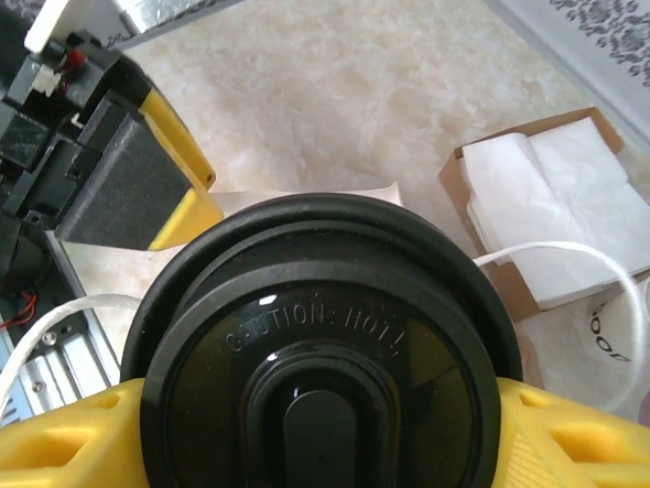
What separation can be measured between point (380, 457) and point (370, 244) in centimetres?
3.9

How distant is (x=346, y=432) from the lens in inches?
2.99

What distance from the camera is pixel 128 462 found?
0.250ft

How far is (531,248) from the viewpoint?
1.560 feet

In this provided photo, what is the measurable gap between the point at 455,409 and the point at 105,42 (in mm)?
757

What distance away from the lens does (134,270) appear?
19.22 inches

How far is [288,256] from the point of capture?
7.7cm

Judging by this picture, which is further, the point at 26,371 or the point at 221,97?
the point at 221,97

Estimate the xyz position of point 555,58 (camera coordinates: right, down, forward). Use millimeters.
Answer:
(346, -278, 648)

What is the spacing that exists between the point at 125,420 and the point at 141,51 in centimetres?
65.6

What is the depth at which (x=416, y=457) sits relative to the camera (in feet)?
0.264

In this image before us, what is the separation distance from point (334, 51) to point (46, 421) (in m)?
0.641

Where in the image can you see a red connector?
[72,54]

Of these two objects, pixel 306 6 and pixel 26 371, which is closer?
pixel 26 371

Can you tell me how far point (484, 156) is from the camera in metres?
0.508

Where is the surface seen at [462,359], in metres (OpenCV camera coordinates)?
(0.024, 0.021, 0.077)

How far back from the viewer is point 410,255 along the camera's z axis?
88mm
